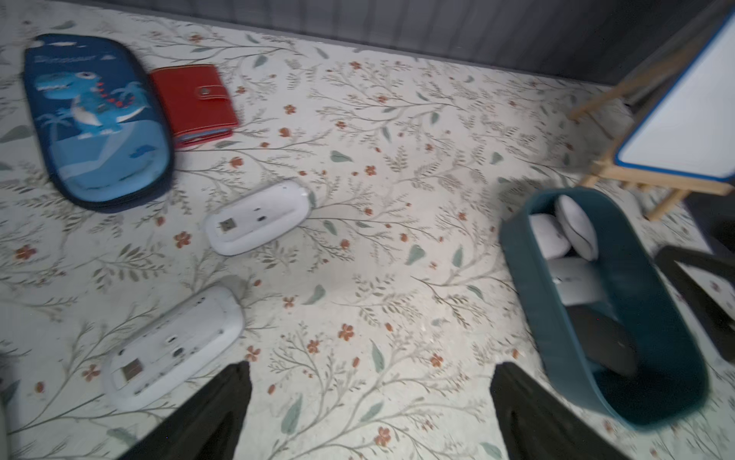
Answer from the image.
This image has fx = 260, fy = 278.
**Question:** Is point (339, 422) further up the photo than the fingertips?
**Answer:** no

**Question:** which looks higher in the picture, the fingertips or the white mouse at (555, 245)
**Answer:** the white mouse at (555, 245)

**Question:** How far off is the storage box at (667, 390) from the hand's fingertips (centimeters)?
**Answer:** about 40.0 cm

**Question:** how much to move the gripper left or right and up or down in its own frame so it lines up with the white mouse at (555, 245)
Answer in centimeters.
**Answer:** right: 24.9 cm / down: 8.4 cm

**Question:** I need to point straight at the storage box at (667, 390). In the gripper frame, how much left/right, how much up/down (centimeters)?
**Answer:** right: 33.3 cm / down: 19.0 cm

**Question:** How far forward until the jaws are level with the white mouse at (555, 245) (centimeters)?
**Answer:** about 23.3 cm

